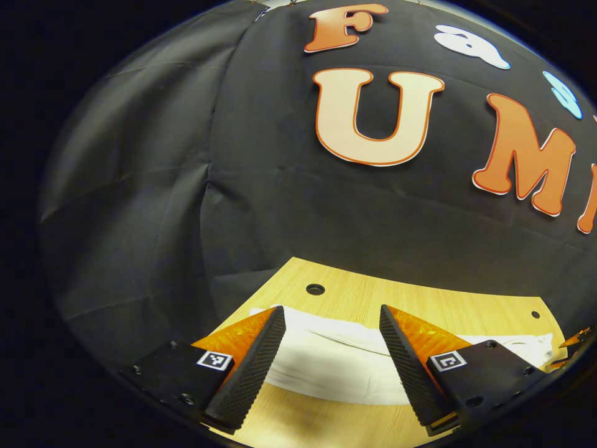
[request] Camera distance of the white trousers @ (333, 364) in mm?
[reply] Approximately 280 mm
[request] depth of the wooden table @ (433, 305)
(in mm)
[reply] Approximately 443 mm
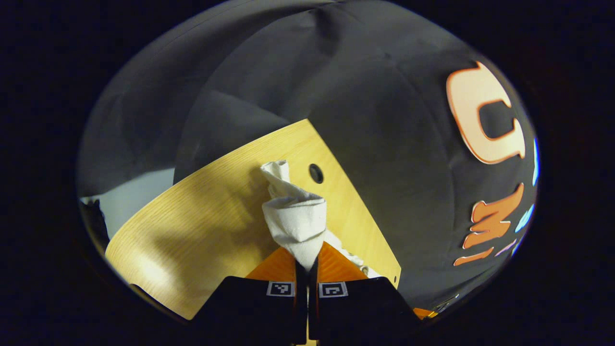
[request] Camera distance of the wooden table @ (202, 216) in mm?
[reply] Approximately 161 mm
[request] depth of the spot at (351, 226)
(in mm)
[reply] Approximately 402 mm
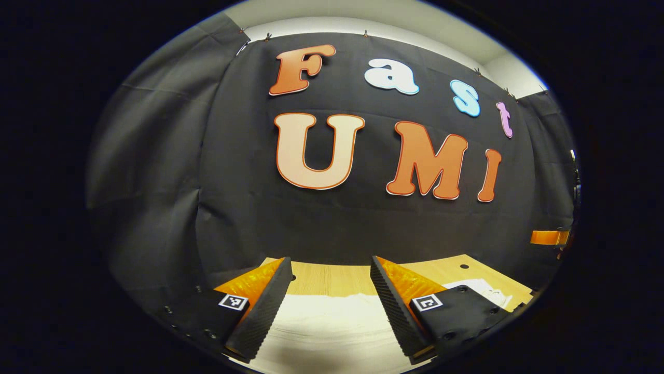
[request] Camera distance of the spot at (317, 97) in mm?
[reply] Approximately 552 mm
[request] depth of the spot at (431, 251)
(in mm)
[reply] Approximately 676 mm
